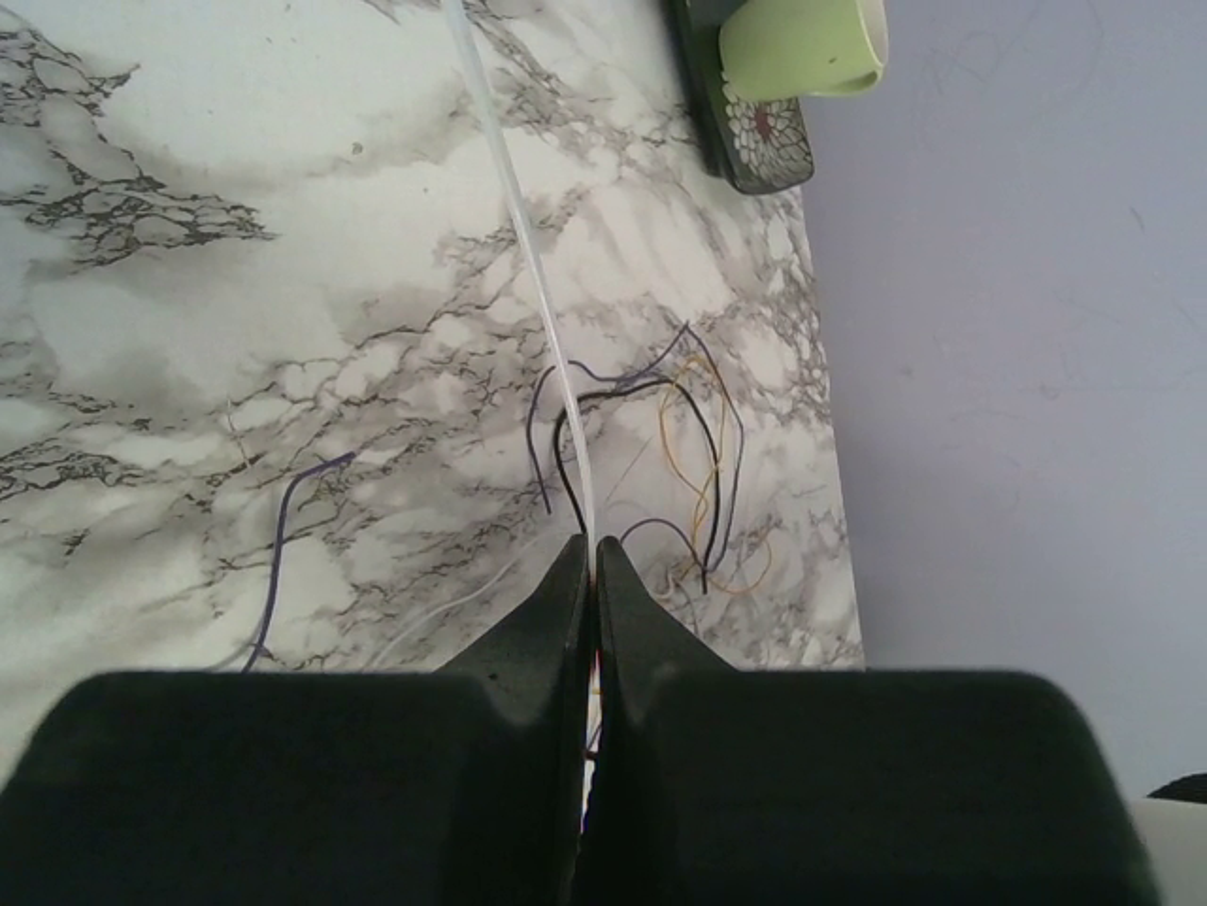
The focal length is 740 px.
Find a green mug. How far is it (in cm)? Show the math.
Location: (785, 48)
Edge pixels: (721, 50), (887, 50)
Size in pixels = 887 - 721 = 166 px
Physical size: about 12.0 cm
Distance from the camera = focal length * physical size / size in pixels = 740 * 12.0 / 166 = 53.5 cm
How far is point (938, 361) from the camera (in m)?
0.726
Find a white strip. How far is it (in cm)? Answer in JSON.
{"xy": [513, 184], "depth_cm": 34.2}
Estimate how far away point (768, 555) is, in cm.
55.2
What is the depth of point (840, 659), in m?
0.662
